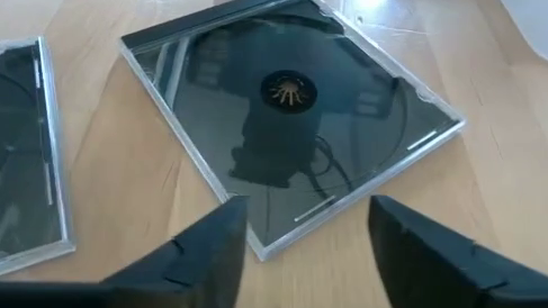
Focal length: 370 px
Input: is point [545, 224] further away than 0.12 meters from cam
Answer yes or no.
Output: yes
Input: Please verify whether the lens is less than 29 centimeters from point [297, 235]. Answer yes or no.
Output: yes
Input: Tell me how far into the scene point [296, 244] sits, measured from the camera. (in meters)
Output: Estimated at 0.151 meters.
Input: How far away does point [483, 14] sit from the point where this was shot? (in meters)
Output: Looks like 0.263 meters.
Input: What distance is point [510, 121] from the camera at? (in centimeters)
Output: That's 20.3 centimeters.
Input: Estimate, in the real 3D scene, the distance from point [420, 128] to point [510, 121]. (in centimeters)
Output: Estimated: 5.6 centimeters.
